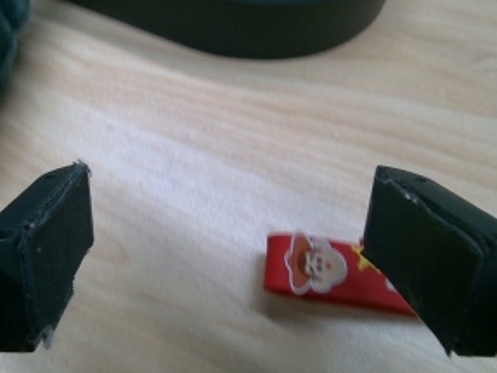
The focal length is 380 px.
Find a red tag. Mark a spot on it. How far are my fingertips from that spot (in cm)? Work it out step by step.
Where the fingertips would meet: at (226, 195), depth ≈ 11.2 cm
Red tag: at (317, 269), depth ≈ 10.7 cm
Forward = object depth − fingertip depth = 10.7 − 11.2 = -0.5 cm
Right of the fingertips ≈ 2.5 cm
Down from the fingertips ≈ 2.1 cm
Straight-line distance = √(forward² + right² + down²) = √((-0.5)² + 2.5² + 2.1²) = 3.3 cm
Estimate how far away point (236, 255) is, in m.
0.123
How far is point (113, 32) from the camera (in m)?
0.174
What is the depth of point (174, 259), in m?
0.122
